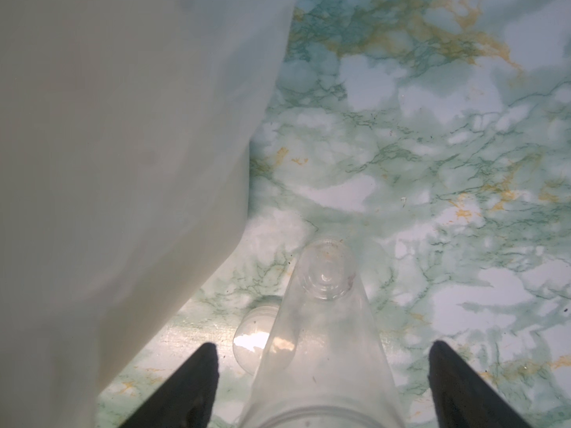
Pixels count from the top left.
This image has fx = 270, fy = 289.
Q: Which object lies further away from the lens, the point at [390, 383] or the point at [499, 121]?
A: the point at [390, 383]
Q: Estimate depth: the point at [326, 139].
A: about 21.8 cm
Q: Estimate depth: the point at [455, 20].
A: about 19.3 cm
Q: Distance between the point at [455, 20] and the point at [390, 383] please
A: about 29.5 cm
